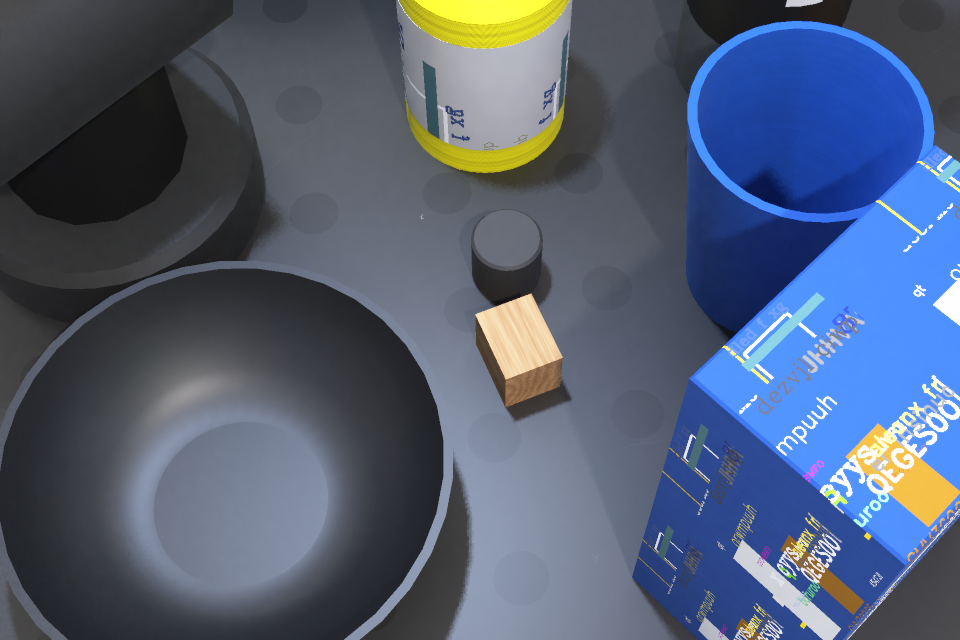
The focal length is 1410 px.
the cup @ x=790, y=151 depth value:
19.3 inches
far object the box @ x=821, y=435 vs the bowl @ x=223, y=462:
the bowl
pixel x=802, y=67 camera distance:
18.0 inches
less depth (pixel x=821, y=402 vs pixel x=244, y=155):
pixel x=821, y=402
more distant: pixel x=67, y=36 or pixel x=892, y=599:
pixel x=892, y=599
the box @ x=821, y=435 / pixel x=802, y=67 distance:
7.1 inches
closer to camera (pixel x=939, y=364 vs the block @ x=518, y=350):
pixel x=939, y=364
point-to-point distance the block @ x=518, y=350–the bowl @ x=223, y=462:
4.2 inches
